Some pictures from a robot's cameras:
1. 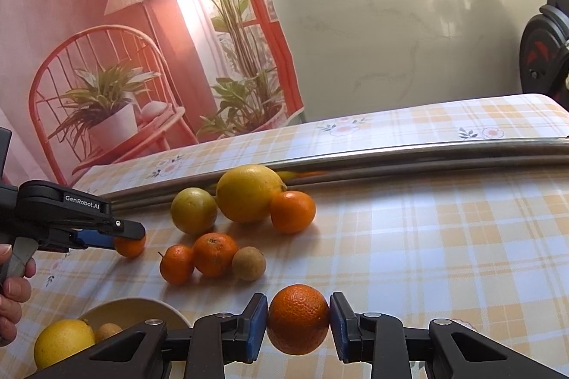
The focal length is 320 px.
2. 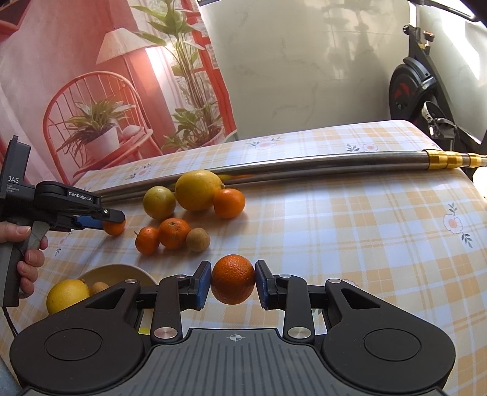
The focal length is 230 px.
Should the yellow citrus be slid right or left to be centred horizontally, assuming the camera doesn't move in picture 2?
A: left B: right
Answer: B
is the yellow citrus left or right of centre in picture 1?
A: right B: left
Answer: B
